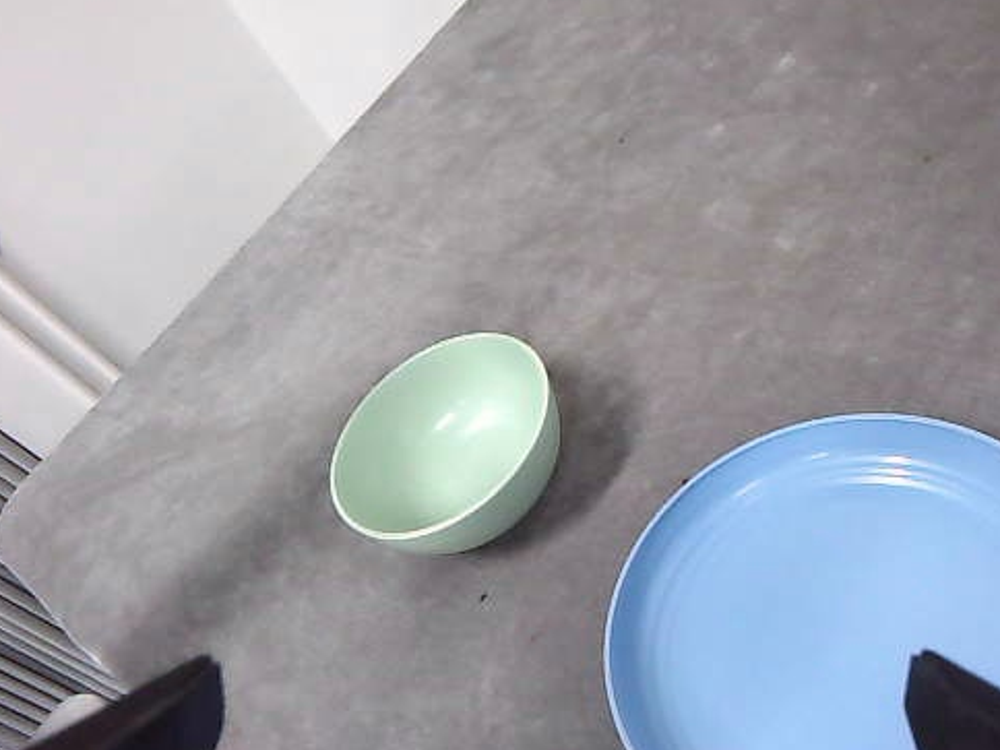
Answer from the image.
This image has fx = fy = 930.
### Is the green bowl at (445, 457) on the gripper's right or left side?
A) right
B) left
B)

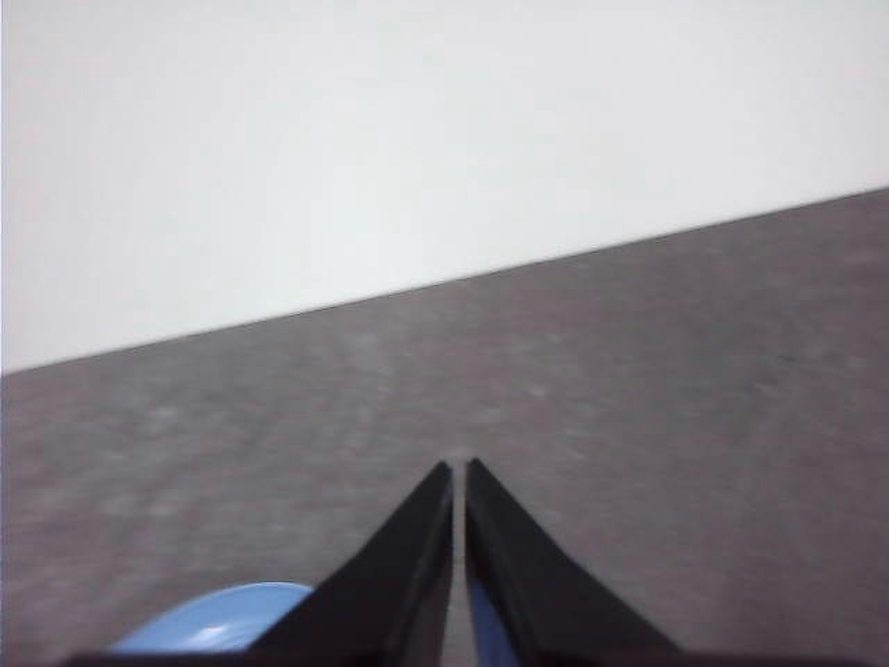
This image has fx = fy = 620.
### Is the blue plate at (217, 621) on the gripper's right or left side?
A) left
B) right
A)

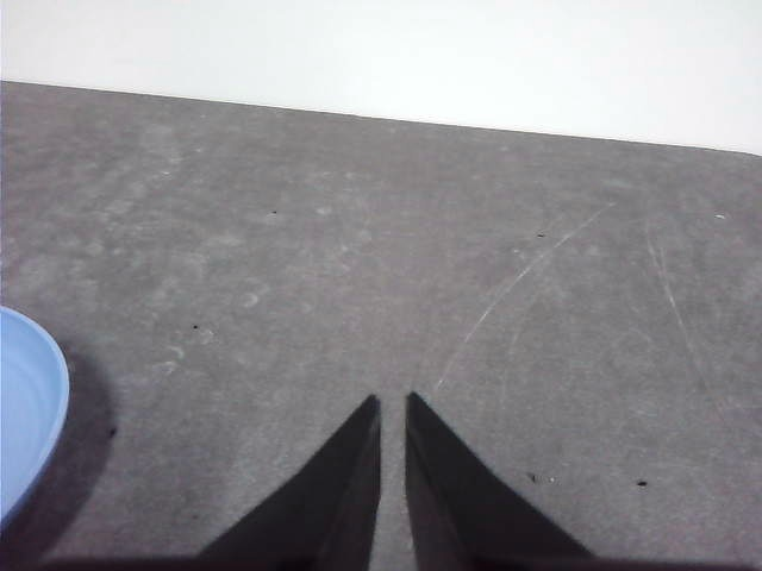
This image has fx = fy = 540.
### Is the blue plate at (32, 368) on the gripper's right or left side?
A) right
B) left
B)

